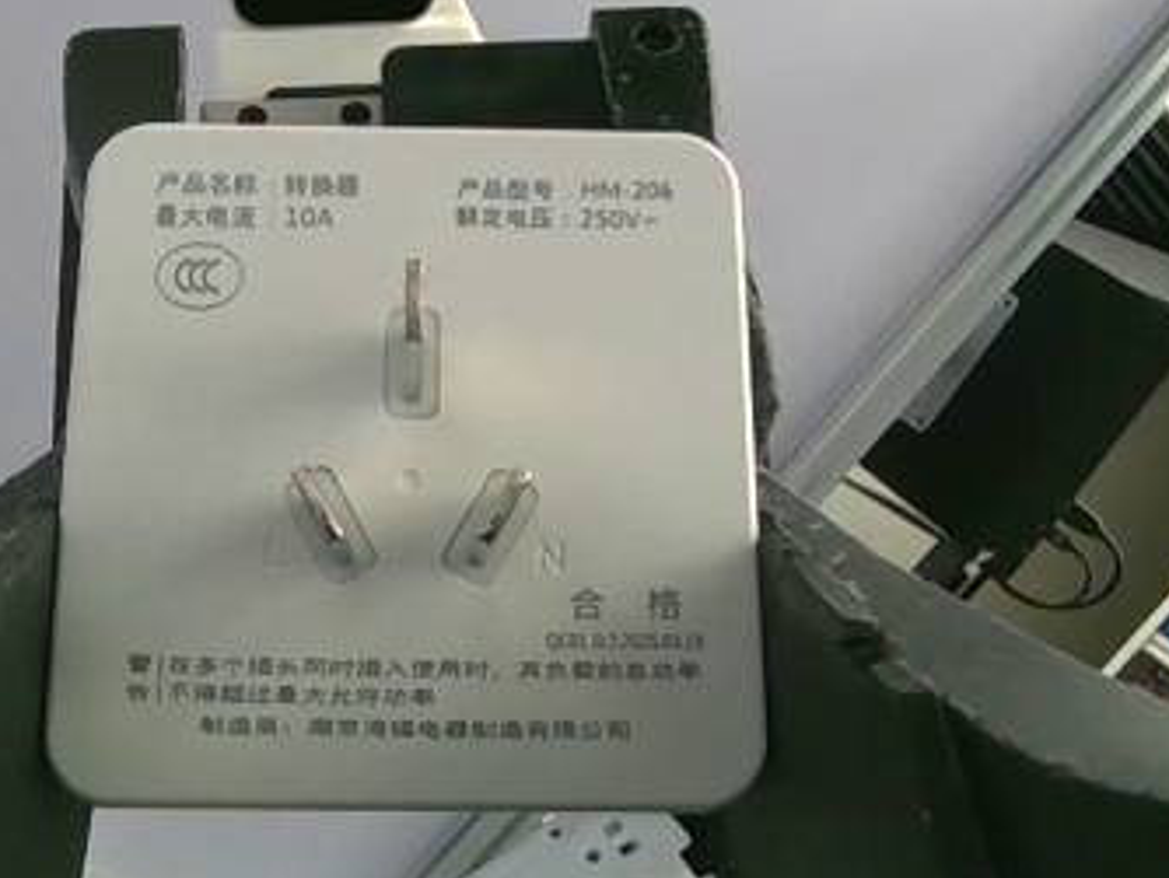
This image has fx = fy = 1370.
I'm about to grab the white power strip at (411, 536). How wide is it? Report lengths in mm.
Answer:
60
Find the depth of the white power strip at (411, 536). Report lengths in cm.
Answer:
11.5
